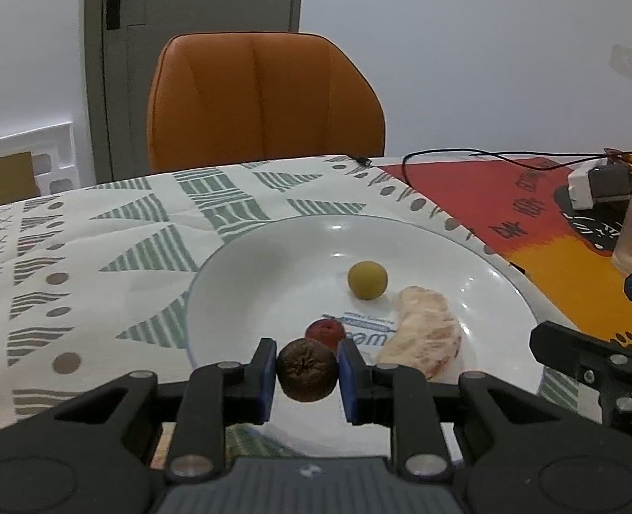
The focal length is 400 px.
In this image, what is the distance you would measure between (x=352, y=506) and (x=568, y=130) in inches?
34.47

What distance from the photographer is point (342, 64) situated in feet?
2.438

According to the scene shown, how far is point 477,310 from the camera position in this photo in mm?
250

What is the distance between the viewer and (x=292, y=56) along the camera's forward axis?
71.6cm

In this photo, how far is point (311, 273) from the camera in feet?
0.918

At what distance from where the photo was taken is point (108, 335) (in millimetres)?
219

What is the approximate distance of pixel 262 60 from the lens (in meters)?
0.696

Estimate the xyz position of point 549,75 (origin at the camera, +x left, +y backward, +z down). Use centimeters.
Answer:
(-49.9, -68.5, -38.4)

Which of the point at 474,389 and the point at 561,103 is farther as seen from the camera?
the point at 561,103

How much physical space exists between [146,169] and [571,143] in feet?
4.936

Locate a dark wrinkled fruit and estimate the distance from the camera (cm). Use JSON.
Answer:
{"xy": [305, 370], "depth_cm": 12.6}

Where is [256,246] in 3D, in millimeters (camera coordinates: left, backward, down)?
(40, -264, -7)

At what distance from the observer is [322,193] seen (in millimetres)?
415

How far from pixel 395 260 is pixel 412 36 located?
982 mm

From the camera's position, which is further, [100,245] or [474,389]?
[100,245]

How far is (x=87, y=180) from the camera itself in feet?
4.661

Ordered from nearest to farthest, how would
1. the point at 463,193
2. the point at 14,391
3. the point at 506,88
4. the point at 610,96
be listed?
the point at 14,391 < the point at 463,193 < the point at 610,96 < the point at 506,88

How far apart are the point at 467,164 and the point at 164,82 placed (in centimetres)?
49.4
